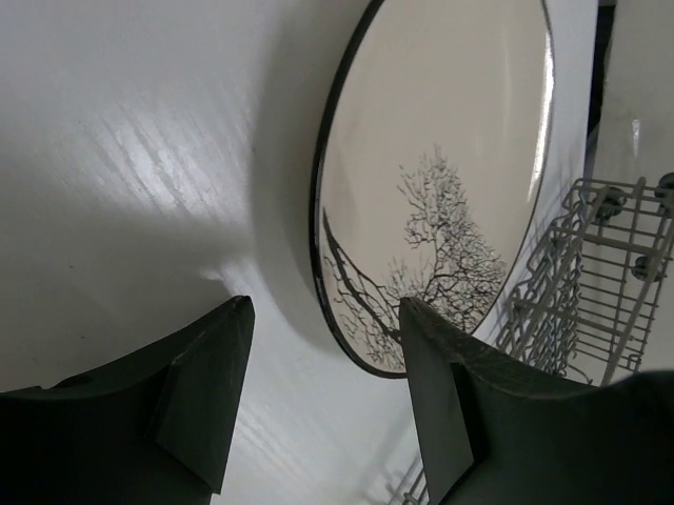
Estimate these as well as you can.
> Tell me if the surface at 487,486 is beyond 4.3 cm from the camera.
yes
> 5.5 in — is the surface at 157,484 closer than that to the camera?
yes
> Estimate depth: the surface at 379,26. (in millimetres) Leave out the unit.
161
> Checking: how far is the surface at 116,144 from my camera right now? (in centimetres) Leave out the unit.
10.8
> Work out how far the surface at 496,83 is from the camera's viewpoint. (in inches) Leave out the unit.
9.2
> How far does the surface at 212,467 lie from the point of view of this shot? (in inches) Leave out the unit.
4.0
